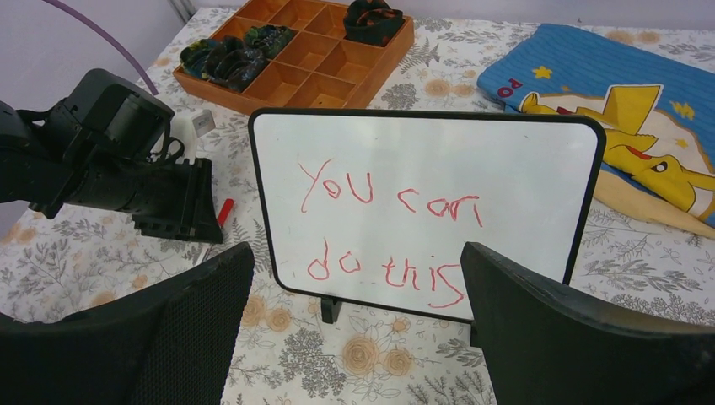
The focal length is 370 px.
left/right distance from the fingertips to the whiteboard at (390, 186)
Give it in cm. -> right: 2.7 cm
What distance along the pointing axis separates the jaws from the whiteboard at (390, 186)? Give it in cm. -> about 14.3 cm
